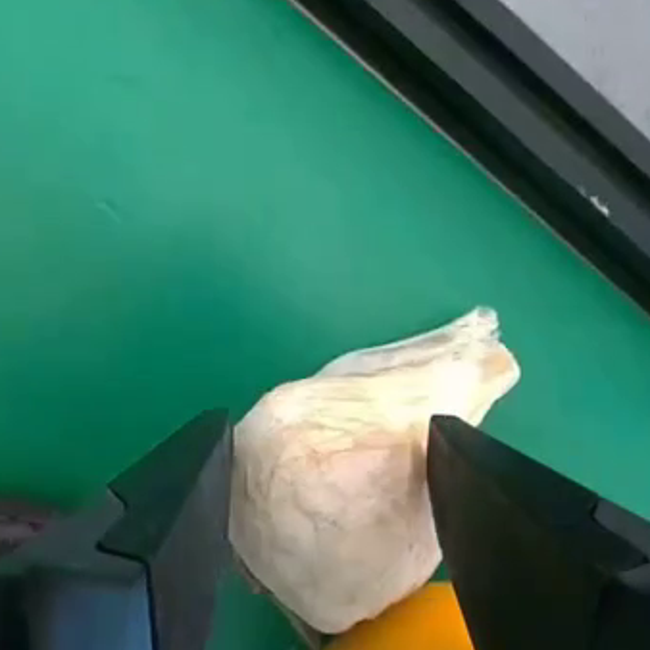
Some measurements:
Prompt: What distance is the whitish knobbly bulb near x=354, y=458 from the camera at?
A. 2.3 cm B. 3.9 cm C. 11.2 cm D. 6.6 cm
Response: C.

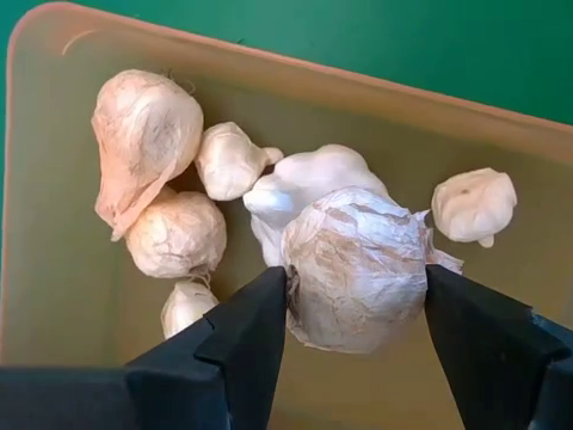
Prompt: What distance is the whitish bulb near x=356, y=281 from the camera at?
A. 5.1 cm B. 19.0 cm C. 9.9 cm
Response: C.

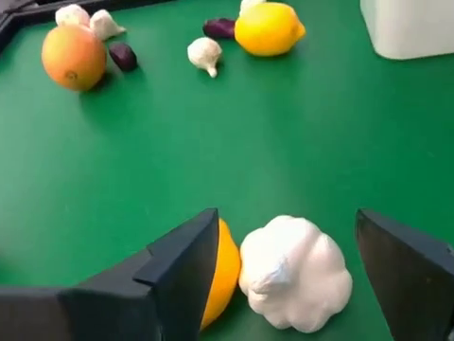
Prompt: What distance is the garlic bulb near x=295, y=271 from the camera at?
A. 14.4 cm B. 8.0 cm
Response: A.

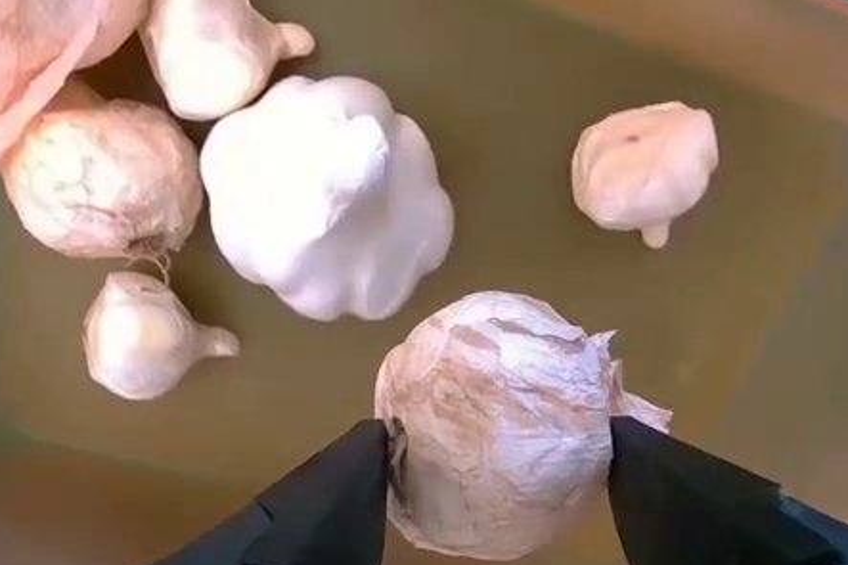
Prompt: What distance is the whitish papery bulb near x=500, y=420 from the camera at?
A. 9.7 cm B. 4.9 cm C. 2.5 cm
Response: A.

